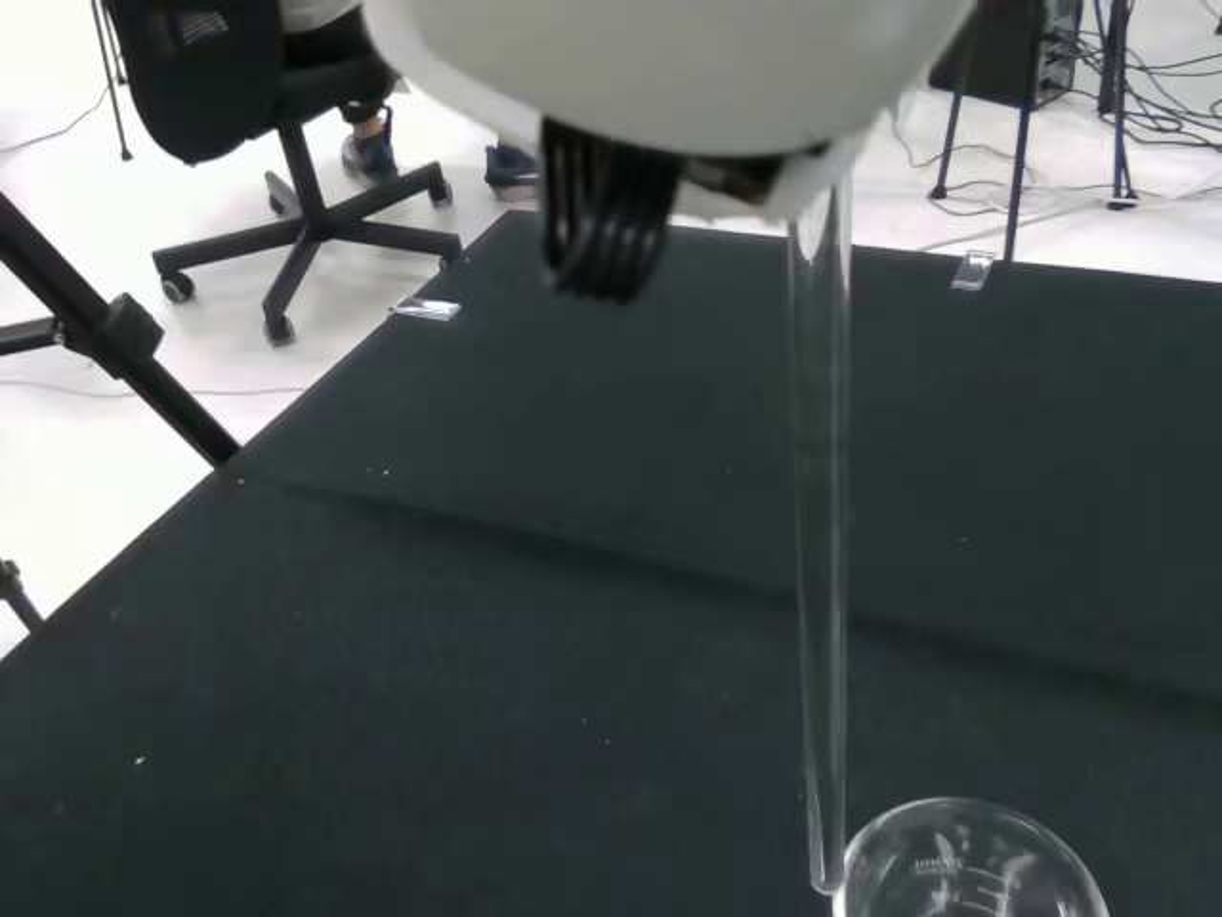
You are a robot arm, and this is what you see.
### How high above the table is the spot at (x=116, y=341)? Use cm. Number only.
7.6

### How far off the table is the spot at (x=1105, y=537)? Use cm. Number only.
0.0

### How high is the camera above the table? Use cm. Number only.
37.0

